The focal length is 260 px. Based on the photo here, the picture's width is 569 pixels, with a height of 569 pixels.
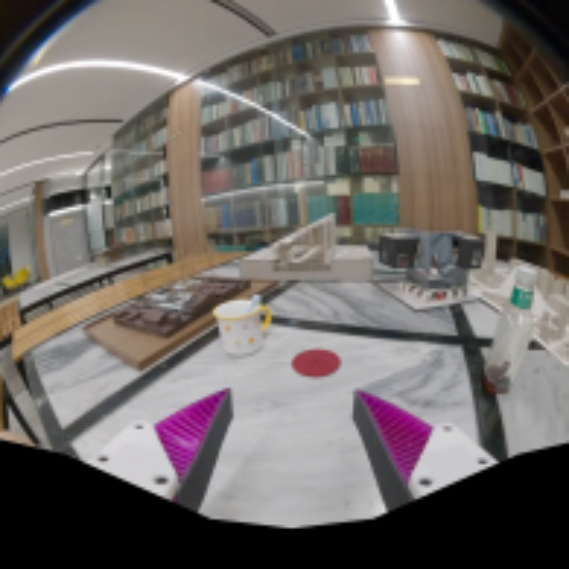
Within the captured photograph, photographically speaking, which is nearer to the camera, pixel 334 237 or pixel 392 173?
pixel 334 237

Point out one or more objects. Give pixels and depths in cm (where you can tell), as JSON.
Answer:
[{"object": "white cup", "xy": [240, 325], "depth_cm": 47.8}, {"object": "green label", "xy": [520, 296]}, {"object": "red round coaster", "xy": [316, 360], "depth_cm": 46.4}, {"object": "grey table", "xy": [287, 409], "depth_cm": 34.4}]

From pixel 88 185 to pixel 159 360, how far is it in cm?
710.4

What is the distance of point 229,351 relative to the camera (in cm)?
50.4

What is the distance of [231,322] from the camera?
1.557ft

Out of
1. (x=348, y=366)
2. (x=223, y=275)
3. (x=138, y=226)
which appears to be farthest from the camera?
(x=138, y=226)

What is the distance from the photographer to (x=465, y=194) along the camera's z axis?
5.632 feet

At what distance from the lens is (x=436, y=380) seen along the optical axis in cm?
35.4

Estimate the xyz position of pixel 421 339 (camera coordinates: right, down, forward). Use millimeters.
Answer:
(299, 118, 490)

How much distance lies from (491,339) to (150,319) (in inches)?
33.11

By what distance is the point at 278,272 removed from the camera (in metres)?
1.023

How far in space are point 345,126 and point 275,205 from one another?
1104 millimetres

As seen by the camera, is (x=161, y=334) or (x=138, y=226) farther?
(x=138, y=226)

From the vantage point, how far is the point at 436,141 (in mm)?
1695

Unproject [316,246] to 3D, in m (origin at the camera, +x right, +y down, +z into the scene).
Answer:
(0.129, -0.155, 1.024)

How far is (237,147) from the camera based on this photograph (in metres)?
2.592

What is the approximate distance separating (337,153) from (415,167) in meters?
0.751

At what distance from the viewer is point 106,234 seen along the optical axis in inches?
206.62
